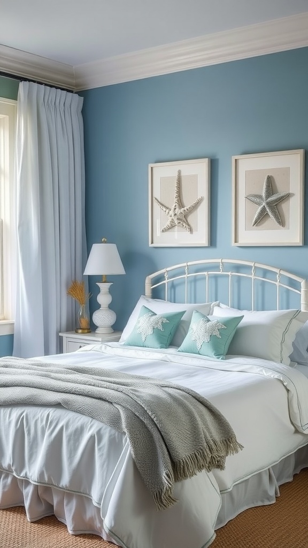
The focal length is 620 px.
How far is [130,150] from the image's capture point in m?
5.17

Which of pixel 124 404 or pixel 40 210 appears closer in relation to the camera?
pixel 124 404

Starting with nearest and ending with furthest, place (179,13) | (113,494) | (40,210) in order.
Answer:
1. (113,494)
2. (179,13)
3. (40,210)

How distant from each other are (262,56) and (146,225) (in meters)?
1.58

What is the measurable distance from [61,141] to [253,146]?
65.5 inches

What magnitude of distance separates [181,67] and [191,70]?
9cm

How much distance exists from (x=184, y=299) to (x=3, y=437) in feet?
6.96

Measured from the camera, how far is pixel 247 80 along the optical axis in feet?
14.6

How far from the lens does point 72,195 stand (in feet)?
17.3

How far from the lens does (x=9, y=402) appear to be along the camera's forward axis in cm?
309

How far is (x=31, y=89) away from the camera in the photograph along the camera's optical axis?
16.3 feet

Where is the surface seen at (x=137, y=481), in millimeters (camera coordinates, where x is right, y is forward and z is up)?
(-67, 2566, -859)

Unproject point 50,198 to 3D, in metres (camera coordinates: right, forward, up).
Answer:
(-0.84, 5.05, 0.62)

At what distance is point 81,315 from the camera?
518cm

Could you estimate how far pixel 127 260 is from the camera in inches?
205

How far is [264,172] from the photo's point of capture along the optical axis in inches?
172

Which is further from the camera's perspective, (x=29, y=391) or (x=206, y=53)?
(x=206, y=53)

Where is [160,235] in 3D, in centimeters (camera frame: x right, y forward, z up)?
(5, 496, 31)

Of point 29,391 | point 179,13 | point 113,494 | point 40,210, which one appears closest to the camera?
point 113,494

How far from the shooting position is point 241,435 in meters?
2.99

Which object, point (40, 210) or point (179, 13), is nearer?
point (179, 13)

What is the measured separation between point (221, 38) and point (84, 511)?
331 cm

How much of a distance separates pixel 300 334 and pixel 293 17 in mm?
2076
